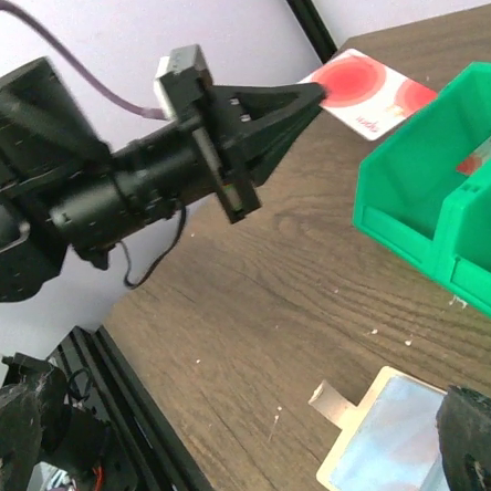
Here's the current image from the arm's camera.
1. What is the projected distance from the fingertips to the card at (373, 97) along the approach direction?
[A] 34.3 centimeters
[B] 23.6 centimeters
B
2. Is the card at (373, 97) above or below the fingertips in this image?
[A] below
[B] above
B
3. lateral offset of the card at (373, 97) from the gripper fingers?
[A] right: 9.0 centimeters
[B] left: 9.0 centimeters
A
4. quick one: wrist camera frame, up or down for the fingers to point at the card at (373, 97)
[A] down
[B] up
B
